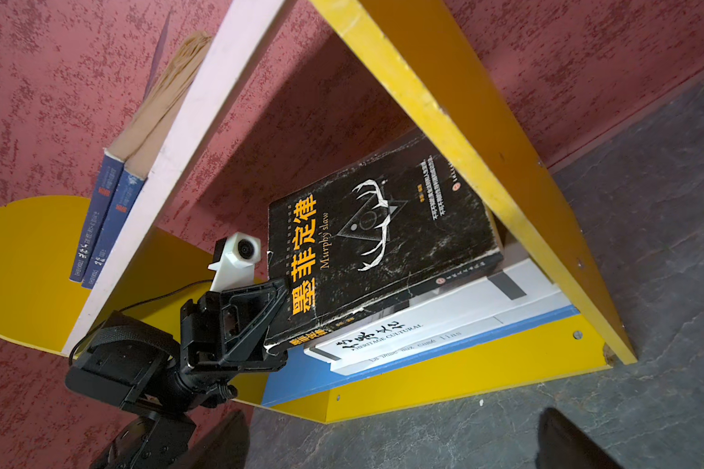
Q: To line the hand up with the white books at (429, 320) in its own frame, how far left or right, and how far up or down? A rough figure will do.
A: right by 3 cm, down by 8 cm
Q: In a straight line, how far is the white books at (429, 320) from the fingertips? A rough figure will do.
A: 18 cm
